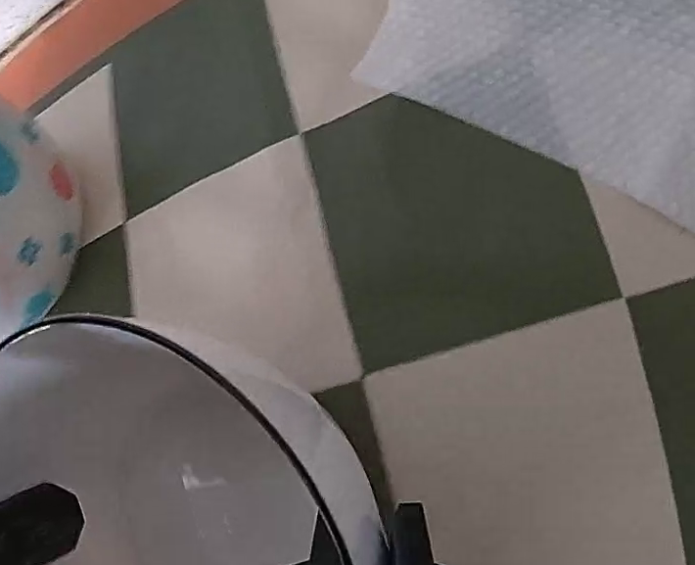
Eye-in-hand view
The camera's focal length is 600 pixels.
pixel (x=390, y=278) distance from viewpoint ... 17 cm
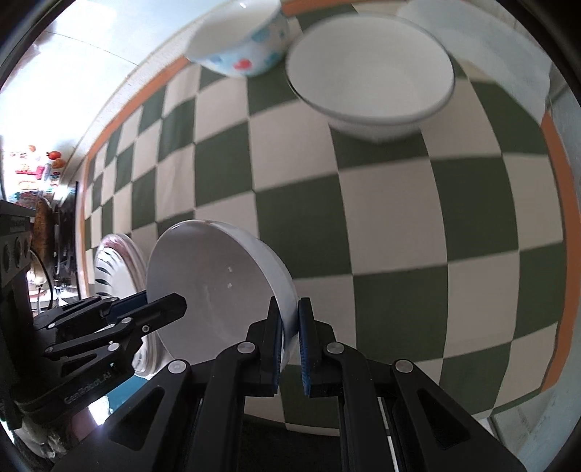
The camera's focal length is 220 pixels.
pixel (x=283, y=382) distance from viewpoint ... 20 cm
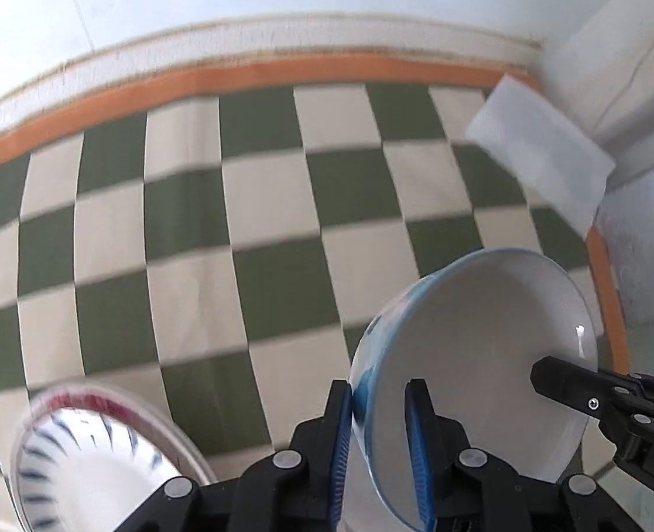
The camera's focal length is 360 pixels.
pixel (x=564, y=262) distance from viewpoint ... 34 cm
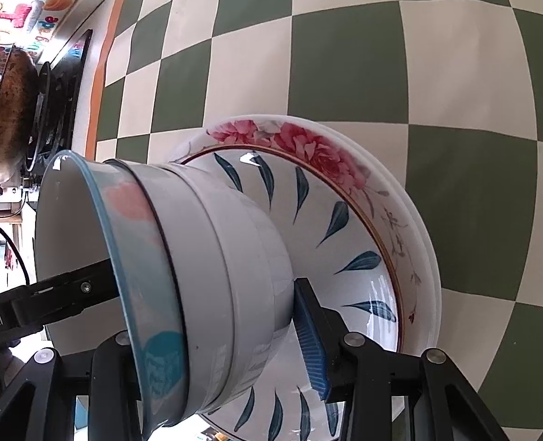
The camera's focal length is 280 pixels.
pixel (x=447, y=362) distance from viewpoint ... 7 cm
